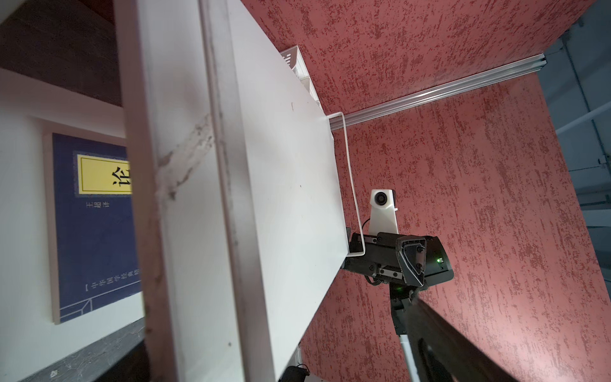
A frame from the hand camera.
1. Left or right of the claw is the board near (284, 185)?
Left
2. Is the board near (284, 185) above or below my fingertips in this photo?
Above
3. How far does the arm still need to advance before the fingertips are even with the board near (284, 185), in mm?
About 74mm
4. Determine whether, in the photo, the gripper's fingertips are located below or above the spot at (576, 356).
Above
